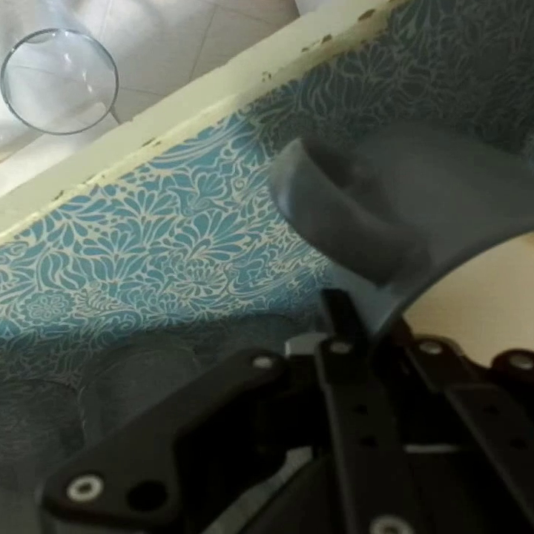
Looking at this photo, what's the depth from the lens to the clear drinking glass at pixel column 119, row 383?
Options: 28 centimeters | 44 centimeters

28 centimeters

